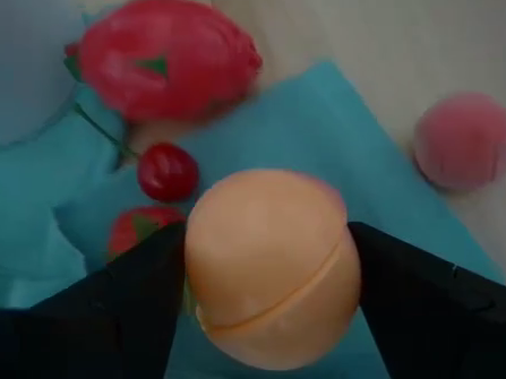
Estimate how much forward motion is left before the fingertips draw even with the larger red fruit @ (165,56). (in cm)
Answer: Something like 3.7 centimetres.
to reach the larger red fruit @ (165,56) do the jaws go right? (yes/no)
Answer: No.
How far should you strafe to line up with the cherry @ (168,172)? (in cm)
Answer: Best guess: 3.5 centimetres to the left.
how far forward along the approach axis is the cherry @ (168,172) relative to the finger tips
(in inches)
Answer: 1.4 inches.
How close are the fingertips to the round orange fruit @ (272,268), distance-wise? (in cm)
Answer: 2.6 centimetres.
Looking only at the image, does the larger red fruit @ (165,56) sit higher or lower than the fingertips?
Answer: In the image, the larger red fruit @ (165,56) appears higher than the fingertips.
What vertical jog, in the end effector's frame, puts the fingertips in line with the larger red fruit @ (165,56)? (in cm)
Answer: You'd move 5.2 centimetres up.
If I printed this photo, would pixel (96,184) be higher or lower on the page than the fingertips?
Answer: In the photo, pixel (96,184) appears higher than the fingertips.
